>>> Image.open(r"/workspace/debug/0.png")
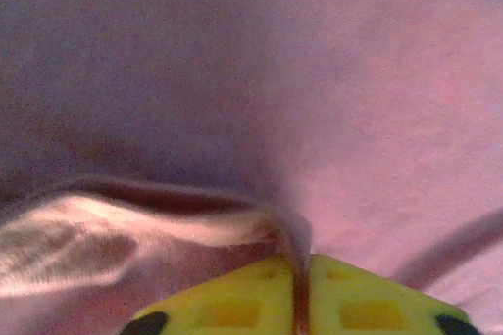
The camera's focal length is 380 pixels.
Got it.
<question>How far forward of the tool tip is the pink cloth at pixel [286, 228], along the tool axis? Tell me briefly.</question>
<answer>Close to 1.0 in.</answer>
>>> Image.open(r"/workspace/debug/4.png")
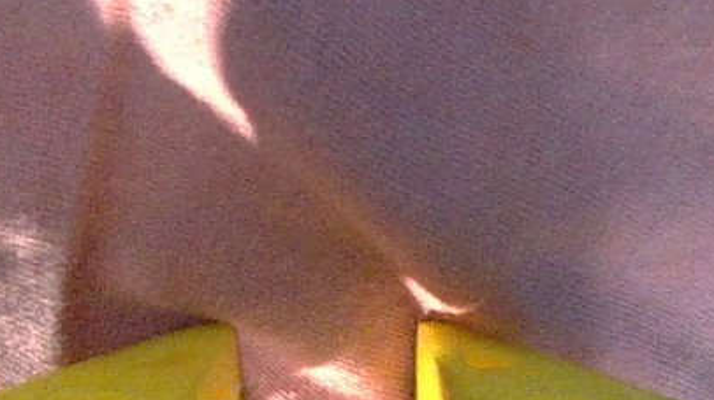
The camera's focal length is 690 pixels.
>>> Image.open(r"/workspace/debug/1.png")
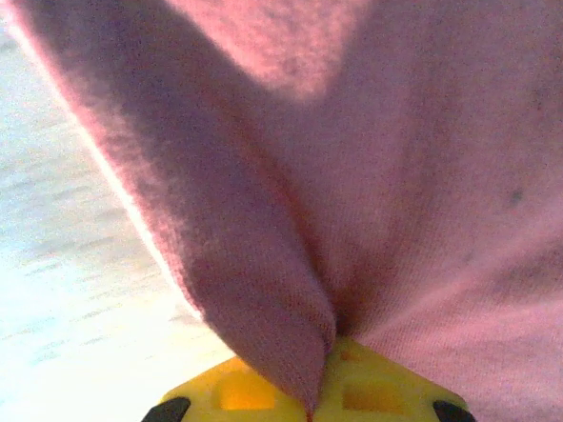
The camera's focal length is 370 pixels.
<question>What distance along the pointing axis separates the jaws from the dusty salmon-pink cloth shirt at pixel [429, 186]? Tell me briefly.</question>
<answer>Around 0.5 in forward.</answer>
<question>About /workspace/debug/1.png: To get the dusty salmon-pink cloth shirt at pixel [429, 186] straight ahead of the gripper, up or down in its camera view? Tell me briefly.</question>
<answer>It's up.</answer>
